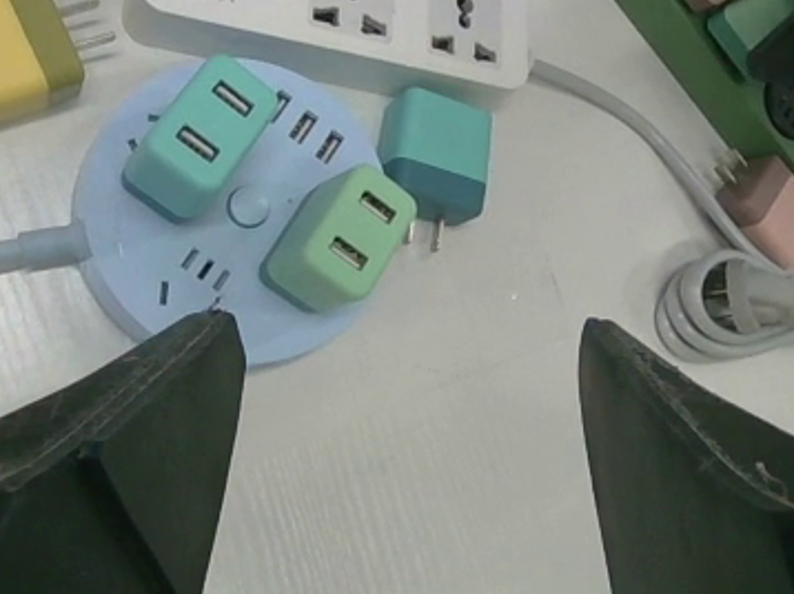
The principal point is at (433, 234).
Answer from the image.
[request] Give the round blue socket hub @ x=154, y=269's location relative to the fingertip point as (x, y, z) in inches; axes follow the camera with x forward, y left, z up.
[reply] (5.1, 3.4, 0.2)
[request] What is the position of the teal plug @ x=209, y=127 relative to the gripper's fingertip point, as x, y, z in inches with camera axes x forward, y left, z up?
[reply] (3.9, 2.3, 1.8)
